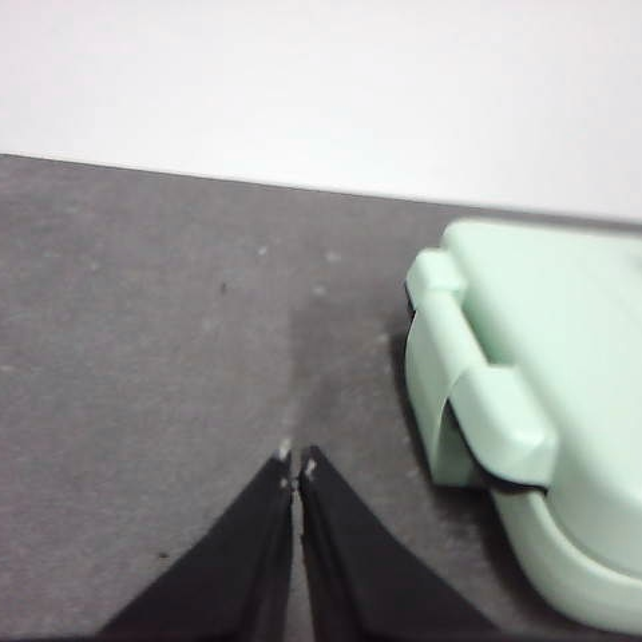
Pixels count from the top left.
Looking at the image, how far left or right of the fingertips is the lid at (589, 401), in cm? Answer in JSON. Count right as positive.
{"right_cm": 11.4}
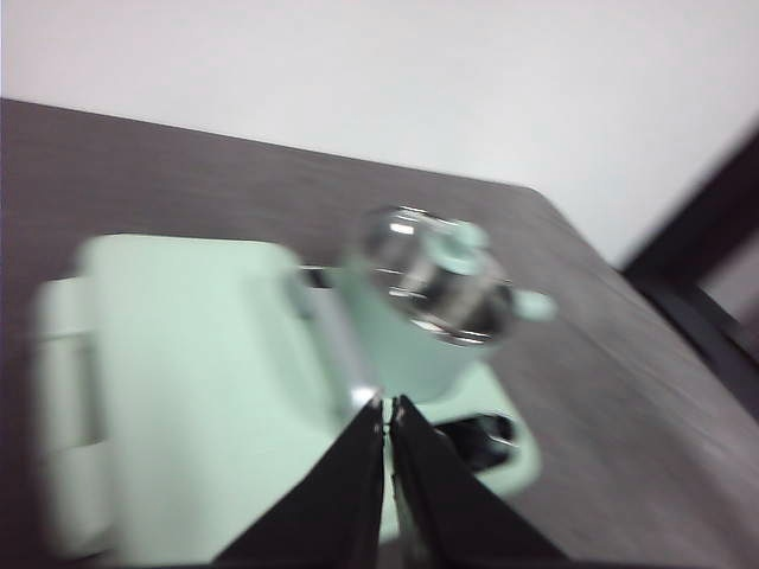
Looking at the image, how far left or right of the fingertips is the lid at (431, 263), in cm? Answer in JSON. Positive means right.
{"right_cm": 3.4}
